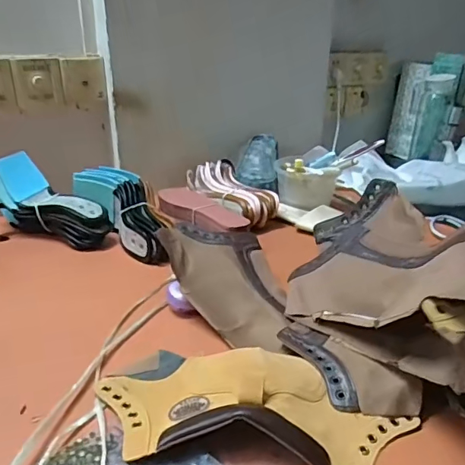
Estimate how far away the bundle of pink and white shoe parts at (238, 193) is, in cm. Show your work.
Opposite edges: (196, 166), (276, 216)
True size ≈ 17.8 cm
Size in the image = √((276 − 196)² + (216 − 166)²) = 94 px
Focal length ≈ 460 px
Depth = focal length × true size / size in the image = 460 × 17.8 / 94 = 87.1 cm
